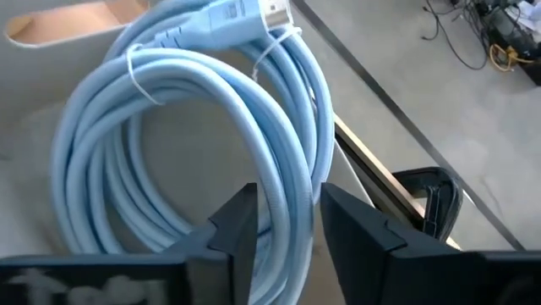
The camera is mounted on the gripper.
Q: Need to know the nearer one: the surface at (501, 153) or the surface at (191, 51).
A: The surface at (191, 51) is the nearer one.
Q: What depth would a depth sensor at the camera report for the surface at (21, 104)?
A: I'd estimate 0.14 meters.
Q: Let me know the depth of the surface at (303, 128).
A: It's roughly 0.11 meters from the lens.
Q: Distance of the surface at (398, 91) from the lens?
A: Around 1.66 meters.
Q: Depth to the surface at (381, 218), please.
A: Somewhere near 0.08 meters.
